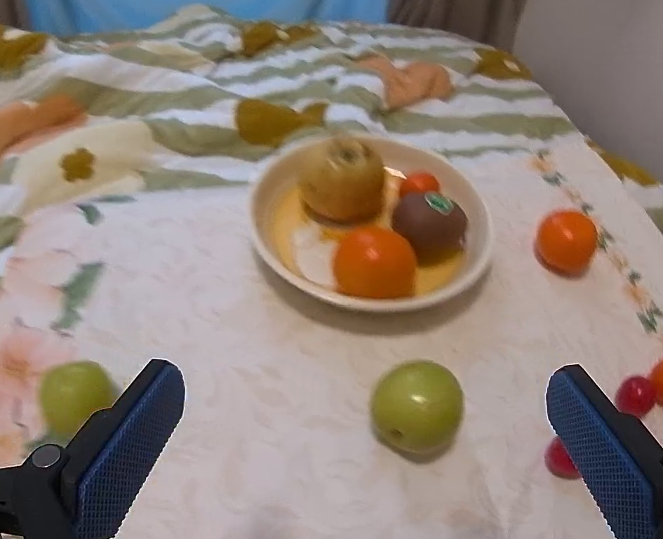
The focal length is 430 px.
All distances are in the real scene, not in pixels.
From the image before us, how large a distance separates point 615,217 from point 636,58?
0.724 m

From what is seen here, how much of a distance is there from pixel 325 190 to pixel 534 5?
128.8 cm

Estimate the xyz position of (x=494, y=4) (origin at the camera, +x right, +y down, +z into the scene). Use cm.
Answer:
(56.5, -93.6, 124.2)

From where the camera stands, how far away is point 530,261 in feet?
1.159

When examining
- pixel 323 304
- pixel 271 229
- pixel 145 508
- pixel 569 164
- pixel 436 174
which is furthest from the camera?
pixel 569 164

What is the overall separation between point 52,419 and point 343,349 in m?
0.198

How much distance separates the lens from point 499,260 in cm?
35.3

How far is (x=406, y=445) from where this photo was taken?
228mm

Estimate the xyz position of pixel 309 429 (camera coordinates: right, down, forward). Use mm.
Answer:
(-15, 99, 254)

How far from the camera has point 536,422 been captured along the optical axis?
0.848ft

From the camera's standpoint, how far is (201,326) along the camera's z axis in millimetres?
297

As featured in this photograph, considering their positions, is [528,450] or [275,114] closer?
[528,450]

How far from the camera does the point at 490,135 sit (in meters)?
0.816

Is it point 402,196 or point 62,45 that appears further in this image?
point 62,45

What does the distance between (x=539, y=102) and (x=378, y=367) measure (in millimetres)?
903

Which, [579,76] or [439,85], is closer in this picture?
[439,85]

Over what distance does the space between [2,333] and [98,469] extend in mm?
301

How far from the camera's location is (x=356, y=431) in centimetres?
25.5

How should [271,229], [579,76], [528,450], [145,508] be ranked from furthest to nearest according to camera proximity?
[579,76] → [271,229] → [528,450] → [145,508]

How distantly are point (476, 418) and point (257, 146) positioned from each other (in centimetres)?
61.2

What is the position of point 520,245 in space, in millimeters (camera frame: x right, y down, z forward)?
(171, -21, 367)

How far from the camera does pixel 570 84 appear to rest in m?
1.039

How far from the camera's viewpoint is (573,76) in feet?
3.336
